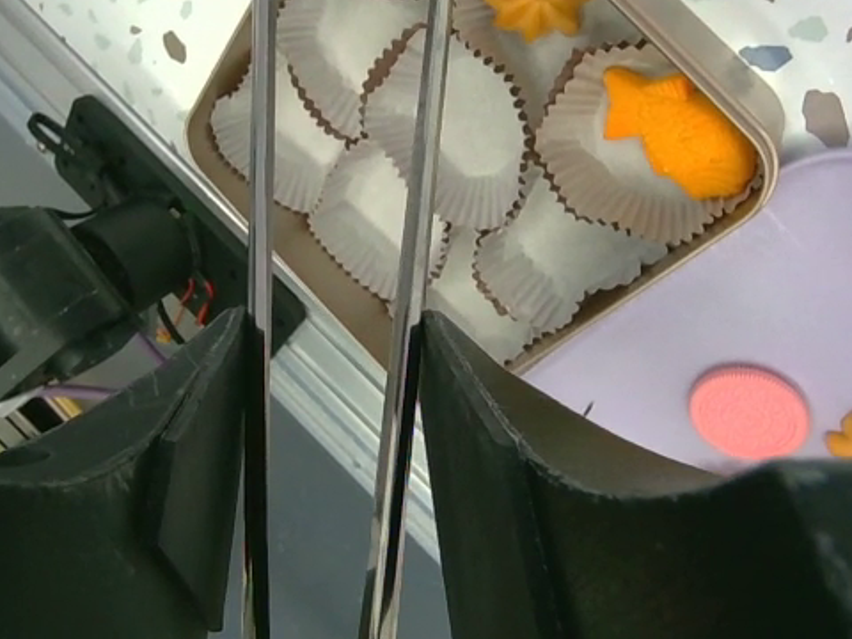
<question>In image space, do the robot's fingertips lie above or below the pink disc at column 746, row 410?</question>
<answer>above</answer>
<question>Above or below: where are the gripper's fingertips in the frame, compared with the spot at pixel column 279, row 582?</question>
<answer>above</answer>
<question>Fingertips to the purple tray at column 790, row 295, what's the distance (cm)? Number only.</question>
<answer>21.5</answer>
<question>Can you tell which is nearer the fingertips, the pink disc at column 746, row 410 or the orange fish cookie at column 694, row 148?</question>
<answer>orange fish cookie</answer>
